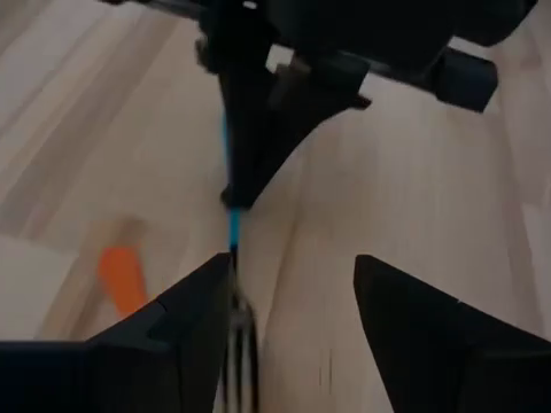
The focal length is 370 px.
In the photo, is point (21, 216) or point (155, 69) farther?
point (155, 69)

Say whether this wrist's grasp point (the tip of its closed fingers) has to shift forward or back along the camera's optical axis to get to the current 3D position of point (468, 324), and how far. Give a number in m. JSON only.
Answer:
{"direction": "back", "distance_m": 0.044}

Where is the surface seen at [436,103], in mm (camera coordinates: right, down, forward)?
(116, -74, 269)

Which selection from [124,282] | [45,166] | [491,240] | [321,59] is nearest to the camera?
[321,59]

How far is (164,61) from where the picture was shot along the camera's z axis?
0.24 m

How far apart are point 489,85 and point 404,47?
6.9 centimetres

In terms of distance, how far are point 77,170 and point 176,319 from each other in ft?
0.50

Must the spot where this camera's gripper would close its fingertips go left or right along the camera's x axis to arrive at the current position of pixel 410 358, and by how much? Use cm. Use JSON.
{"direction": "right", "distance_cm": 2.0}

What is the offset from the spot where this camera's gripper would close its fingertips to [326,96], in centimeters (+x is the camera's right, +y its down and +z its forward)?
(1.4, -6.5, 4.3)

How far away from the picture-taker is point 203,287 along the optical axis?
80 millimetres

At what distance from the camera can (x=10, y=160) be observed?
0.18 m

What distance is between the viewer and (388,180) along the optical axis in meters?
0.22

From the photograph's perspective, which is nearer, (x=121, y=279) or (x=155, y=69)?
(x=121, y=279)

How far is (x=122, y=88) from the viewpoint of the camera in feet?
0.73

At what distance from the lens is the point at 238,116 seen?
161mm

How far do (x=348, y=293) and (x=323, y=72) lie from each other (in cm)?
10.1

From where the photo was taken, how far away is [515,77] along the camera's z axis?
30.5 cm

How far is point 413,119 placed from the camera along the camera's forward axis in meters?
0.25

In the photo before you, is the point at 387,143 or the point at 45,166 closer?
the point at 45,166

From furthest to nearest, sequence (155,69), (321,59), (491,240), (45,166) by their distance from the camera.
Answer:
(155,69), (491,240), (45,166), (321,59)

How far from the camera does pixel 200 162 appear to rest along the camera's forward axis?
0.20m

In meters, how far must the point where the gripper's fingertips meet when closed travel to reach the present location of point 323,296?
0.07

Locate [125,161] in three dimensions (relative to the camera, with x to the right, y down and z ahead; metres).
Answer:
(-0.080, -0.024, 0.196)

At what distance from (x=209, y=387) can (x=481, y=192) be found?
0.694 ft

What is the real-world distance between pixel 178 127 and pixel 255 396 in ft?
0.48

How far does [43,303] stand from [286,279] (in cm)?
10.6

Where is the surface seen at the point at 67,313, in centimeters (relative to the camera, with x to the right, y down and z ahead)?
(-8.7, 4.5, 15.1)
